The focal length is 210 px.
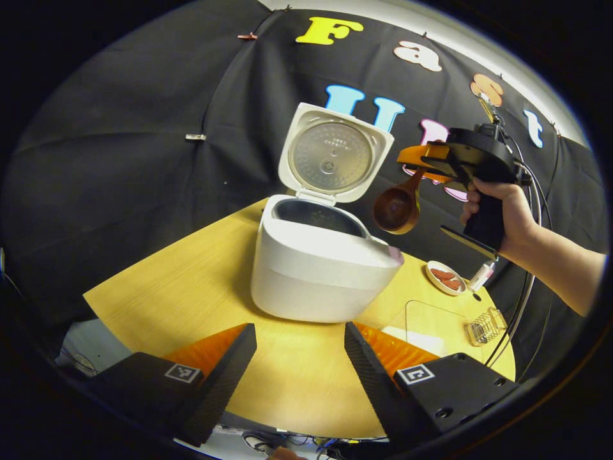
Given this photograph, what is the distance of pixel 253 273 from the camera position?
290mm

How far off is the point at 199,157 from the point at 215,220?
37.6cm

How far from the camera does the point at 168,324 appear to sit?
0.226 meters

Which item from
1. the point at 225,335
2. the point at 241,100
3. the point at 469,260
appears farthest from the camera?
the point at 469,260

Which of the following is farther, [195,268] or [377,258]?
[195,268]

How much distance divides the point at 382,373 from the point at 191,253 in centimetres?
43.6

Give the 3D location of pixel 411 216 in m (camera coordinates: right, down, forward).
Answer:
(0.156, -0.023, 0.274)

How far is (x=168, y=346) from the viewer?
0.627 feet

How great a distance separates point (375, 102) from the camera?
66.4 centimetres

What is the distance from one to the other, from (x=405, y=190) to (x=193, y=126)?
34.33 inches

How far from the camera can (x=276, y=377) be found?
0.211m

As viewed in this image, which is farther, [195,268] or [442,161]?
[195,268]

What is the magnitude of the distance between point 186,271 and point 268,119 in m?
0.774

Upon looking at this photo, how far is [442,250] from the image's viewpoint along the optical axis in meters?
0.828

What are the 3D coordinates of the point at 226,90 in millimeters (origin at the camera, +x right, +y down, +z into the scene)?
(-353, -728, 668)

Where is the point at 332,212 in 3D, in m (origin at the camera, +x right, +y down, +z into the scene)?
(0.063, -0.049, 0.494)

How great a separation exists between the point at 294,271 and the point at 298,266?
1.1 cm

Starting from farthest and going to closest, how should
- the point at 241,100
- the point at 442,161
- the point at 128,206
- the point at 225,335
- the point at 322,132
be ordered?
the point at 241,100
the point at 128,206
the point at 322,132
the point at 442,161
the point at 225,335

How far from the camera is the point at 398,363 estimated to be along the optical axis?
0.265 ft

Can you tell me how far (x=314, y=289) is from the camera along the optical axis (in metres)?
0.272

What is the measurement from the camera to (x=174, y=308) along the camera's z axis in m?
0.257

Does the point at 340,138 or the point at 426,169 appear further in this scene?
the point at 340,138

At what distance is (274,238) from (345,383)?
0.271 meters
